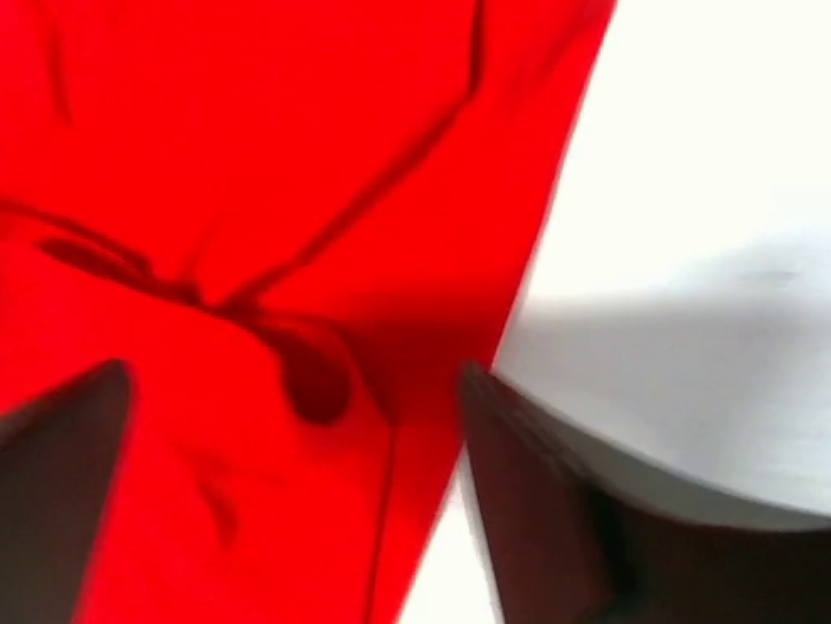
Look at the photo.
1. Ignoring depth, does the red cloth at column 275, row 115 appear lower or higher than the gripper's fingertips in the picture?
higher
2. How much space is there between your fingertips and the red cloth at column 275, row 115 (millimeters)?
101
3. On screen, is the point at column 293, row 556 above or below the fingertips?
below
